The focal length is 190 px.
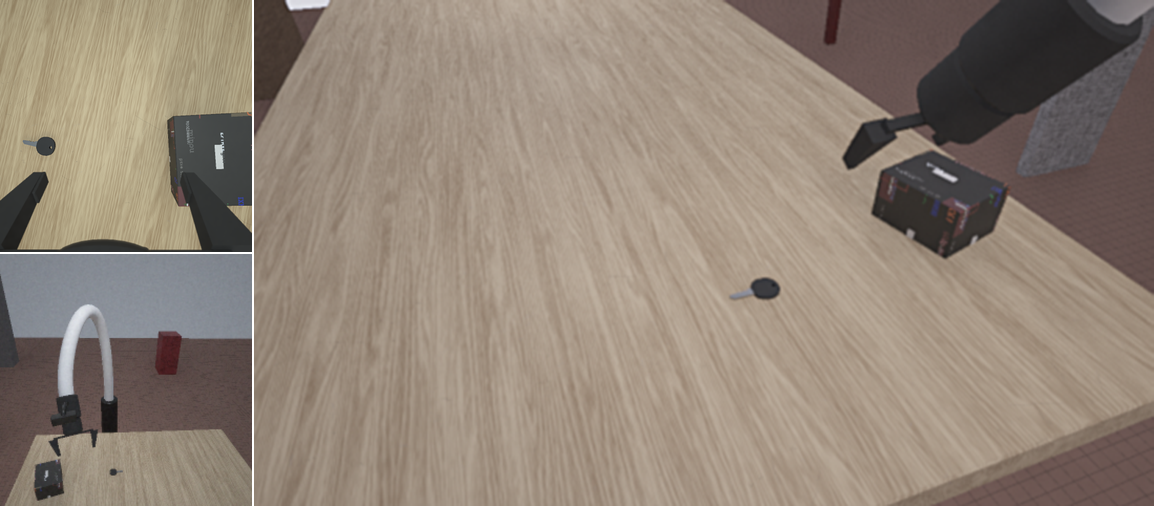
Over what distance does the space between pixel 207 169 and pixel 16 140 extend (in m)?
0.25

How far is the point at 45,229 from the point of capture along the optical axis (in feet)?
0.83

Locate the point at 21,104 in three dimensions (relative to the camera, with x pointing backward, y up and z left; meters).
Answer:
(-0.267, 0.030, 0.147)

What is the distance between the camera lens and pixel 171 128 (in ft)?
0.68

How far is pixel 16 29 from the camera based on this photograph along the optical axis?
0.28 metres

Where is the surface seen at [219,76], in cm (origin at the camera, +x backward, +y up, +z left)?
(-24.3, 6.4, -12.1)

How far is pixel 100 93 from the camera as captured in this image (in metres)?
0.26

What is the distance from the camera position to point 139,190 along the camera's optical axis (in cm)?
24.5

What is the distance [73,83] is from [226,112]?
0.677 feet

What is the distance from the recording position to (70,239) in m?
0.25

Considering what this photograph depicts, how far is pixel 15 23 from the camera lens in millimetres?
275

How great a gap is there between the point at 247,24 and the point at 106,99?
8.18 inches

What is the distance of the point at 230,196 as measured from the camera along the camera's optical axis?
7.23 inches

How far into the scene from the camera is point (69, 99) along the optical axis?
261 mm

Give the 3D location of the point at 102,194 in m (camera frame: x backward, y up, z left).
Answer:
(-0.249, -0.090, 0.032)
